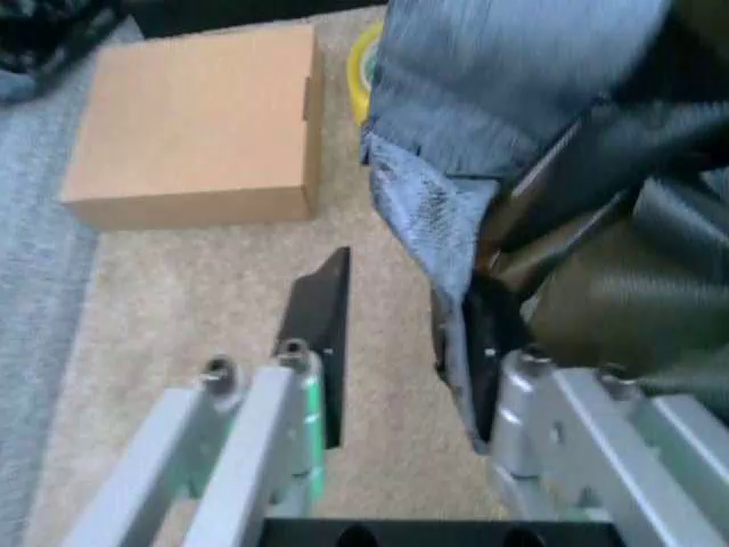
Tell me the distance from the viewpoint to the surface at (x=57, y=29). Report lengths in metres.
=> 0.552 metres
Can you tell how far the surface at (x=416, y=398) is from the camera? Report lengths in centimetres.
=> 36.1 centimetres
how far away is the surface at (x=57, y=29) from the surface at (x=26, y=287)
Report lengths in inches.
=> 12.1 inches
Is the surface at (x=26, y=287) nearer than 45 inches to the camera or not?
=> yes
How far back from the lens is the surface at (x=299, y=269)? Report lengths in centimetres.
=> 41.6 centimetres
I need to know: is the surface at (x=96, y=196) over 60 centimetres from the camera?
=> no
